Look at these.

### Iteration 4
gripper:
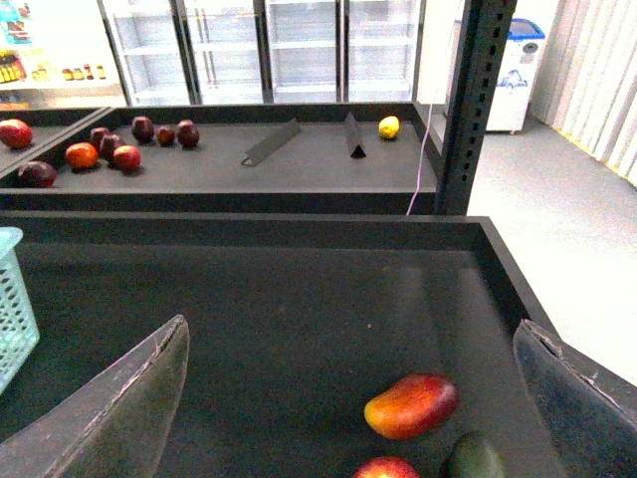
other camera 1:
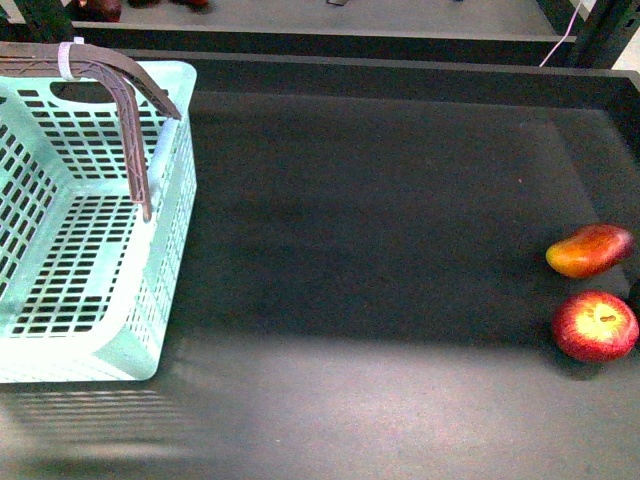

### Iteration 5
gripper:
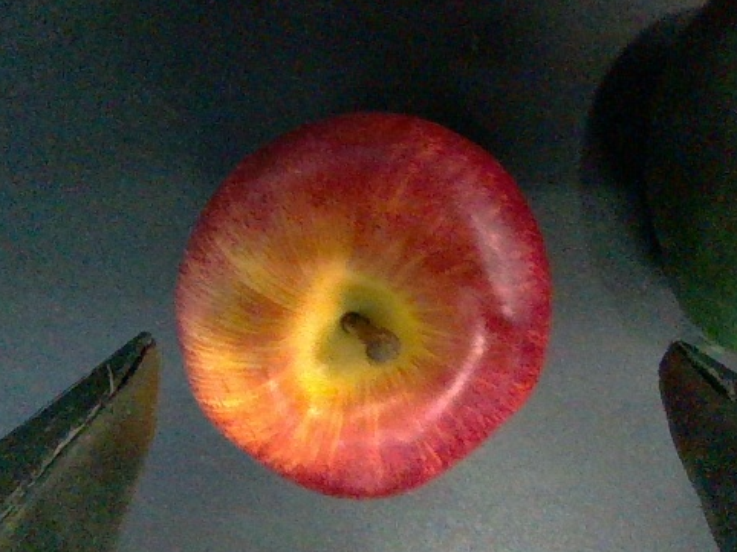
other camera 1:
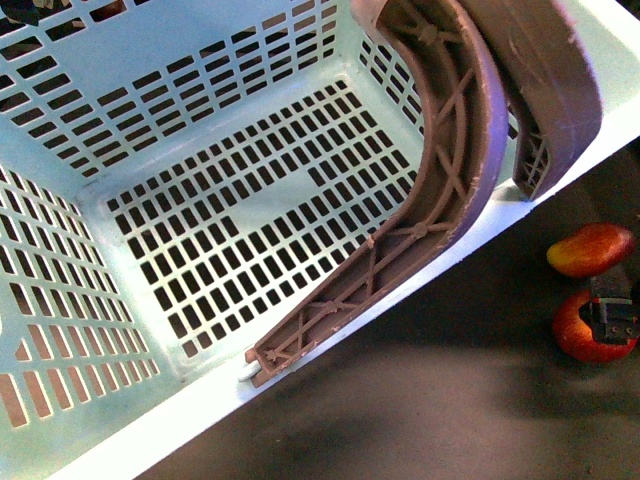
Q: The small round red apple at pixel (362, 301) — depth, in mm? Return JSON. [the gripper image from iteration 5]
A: {"value_mm": 108}

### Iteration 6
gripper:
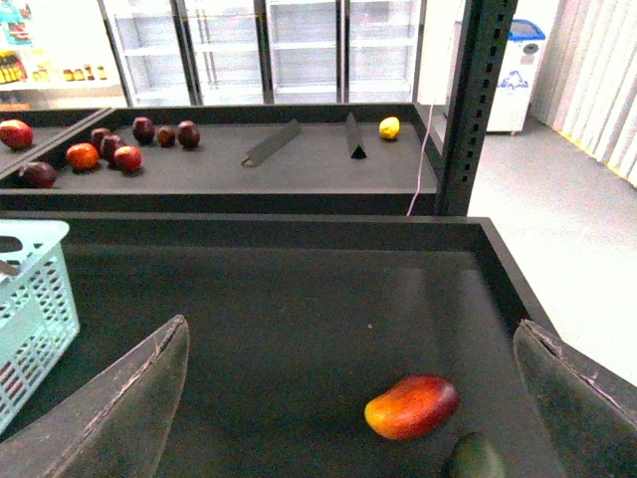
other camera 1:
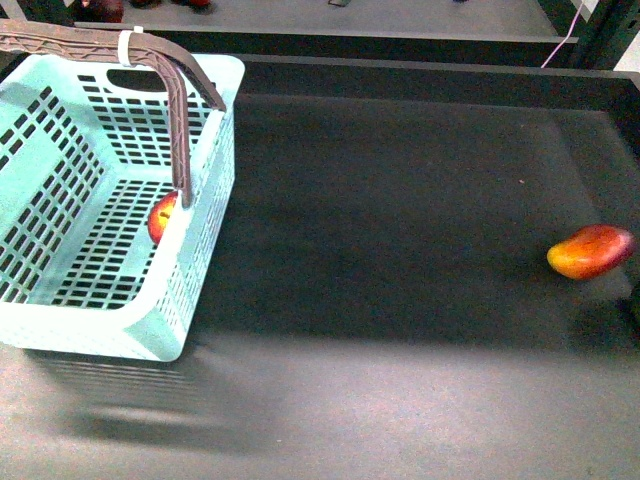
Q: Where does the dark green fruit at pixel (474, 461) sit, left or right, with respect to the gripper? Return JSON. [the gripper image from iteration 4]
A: {"value": "right"}
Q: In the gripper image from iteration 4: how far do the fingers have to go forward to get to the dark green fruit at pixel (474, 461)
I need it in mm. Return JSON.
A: {"value_mm": 168}
